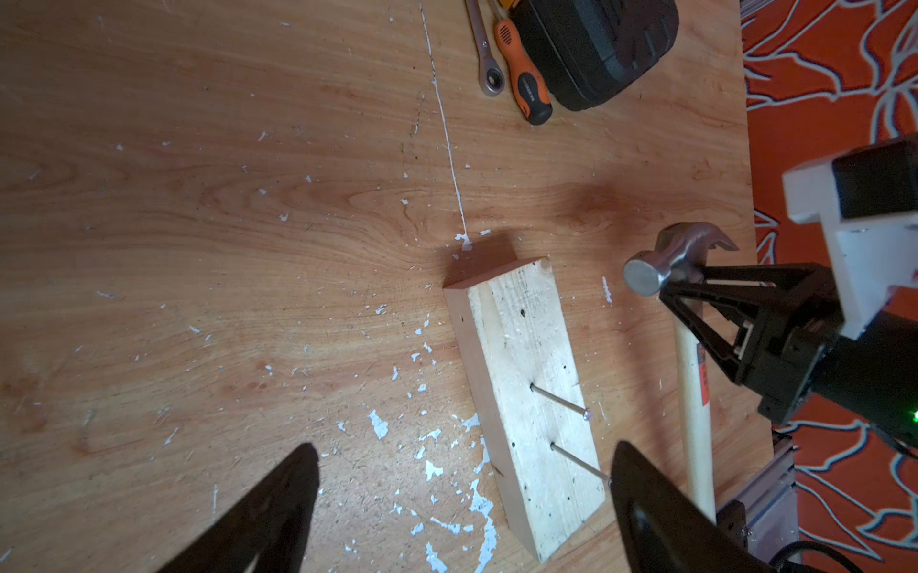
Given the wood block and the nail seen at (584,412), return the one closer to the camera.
the nail
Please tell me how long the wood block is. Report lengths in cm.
about 20.4 centimetres
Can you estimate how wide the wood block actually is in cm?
about 8.5 centimetres
